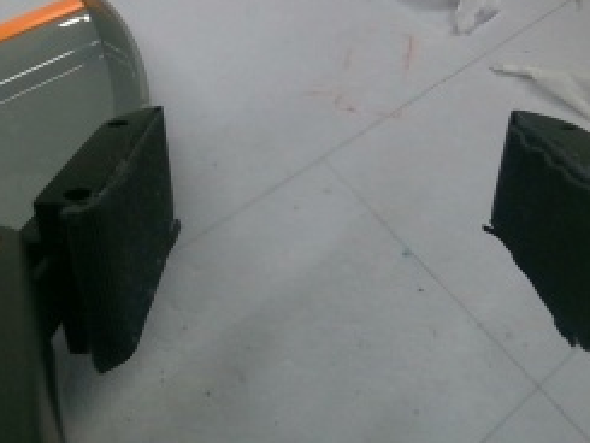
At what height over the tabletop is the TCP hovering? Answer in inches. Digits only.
2.2
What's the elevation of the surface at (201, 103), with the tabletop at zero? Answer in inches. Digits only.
0.0
